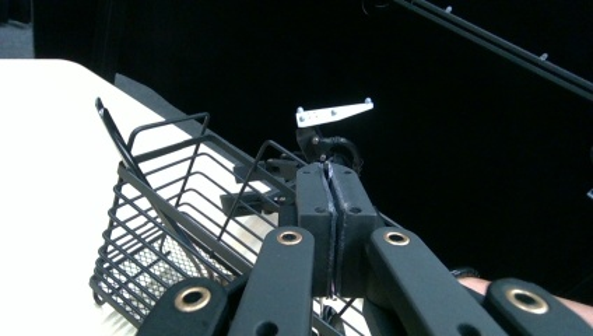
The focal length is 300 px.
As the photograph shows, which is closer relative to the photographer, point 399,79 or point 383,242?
point 383,242

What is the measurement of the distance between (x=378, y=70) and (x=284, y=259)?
1151 millimetres

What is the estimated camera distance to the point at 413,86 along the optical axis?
108.1 cm

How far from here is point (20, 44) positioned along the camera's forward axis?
178.3 cm

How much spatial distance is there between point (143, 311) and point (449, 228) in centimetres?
124.0

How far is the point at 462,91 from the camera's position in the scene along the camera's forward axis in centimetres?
102.9

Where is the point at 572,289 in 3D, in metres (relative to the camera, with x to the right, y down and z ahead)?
(1.034, 0.452, 1.131)

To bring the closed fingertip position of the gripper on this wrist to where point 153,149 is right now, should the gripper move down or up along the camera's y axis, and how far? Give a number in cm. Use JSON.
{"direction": "up", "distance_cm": 3.3}

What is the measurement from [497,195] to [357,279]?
1.256m

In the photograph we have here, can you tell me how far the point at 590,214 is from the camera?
1.027m

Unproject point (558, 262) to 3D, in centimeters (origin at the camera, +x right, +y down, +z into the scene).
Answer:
(97.1, 34.8, 111.6)

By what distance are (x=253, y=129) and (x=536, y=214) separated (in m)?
1.162

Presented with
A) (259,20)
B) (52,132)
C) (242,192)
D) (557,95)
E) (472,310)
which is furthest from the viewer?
(259,20)

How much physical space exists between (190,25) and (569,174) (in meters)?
1.558

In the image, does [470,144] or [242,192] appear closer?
[242,192]

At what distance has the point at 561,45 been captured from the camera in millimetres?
890

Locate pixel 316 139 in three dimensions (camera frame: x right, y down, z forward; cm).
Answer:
(2.0, -2.8, 29.7)

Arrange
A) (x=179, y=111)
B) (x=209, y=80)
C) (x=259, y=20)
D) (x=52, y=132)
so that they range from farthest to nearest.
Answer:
(x=179, y=111)
(x=209, y=80)
(x=259, y=20)
(x=52, y=132)

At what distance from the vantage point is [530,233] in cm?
111.3

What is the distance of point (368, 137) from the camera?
1212 mm

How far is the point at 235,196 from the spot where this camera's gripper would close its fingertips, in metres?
0.191

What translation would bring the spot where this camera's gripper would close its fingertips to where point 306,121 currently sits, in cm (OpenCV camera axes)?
(0.1, -5.5, 19.3)

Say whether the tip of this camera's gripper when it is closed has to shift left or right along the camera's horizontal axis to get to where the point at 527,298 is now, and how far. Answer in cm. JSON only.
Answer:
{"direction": "right", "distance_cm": 3.2}

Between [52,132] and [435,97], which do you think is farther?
[435,97]

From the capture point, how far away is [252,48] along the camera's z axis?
126.5cm

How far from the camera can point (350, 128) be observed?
1.224 m

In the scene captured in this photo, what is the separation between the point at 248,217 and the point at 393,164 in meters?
0.956
